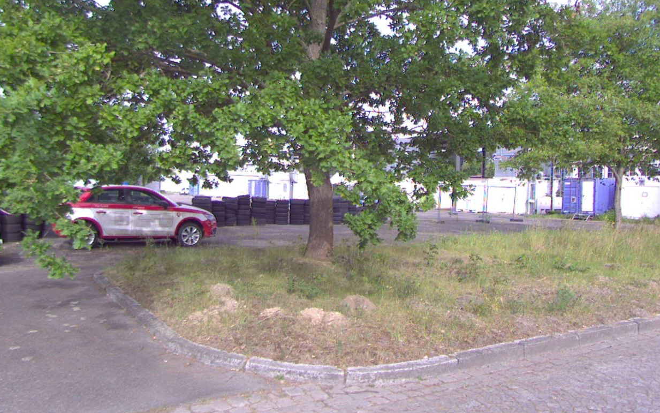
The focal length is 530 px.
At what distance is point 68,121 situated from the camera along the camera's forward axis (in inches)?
167

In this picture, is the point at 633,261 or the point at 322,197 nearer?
the point at 322,197

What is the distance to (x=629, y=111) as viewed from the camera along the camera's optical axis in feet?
51.7

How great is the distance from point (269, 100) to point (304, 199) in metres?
3.71

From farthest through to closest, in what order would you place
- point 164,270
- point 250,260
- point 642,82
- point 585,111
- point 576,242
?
1. point 642,82
2. point 585,111
3. point 576,242
4. point 250,260
5. point 164,270

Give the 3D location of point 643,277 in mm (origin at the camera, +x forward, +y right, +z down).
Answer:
(8574, 4890, 1060)

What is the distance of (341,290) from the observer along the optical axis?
661cm

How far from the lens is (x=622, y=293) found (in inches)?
301

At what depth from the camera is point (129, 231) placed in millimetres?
12250

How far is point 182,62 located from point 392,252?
6.38 meters

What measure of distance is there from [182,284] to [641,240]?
1061cm

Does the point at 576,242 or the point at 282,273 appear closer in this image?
the point at 282,273

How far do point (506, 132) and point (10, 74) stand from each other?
8396 millimetres

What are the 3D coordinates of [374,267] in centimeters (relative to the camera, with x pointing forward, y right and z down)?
(807, 66, 89)

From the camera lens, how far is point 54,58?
406cm

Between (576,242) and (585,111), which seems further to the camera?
(585,111)

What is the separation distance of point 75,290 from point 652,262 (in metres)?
10.0

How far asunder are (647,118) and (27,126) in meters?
16.2

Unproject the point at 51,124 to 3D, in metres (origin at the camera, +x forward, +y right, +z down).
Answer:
(4.16, -2.28, -0.65)

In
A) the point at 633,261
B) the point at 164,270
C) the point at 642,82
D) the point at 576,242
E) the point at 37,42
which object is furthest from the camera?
the point at 642,82

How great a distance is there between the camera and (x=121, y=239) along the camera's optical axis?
13.0m

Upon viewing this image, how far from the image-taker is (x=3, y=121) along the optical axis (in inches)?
133

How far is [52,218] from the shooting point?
3.65 m
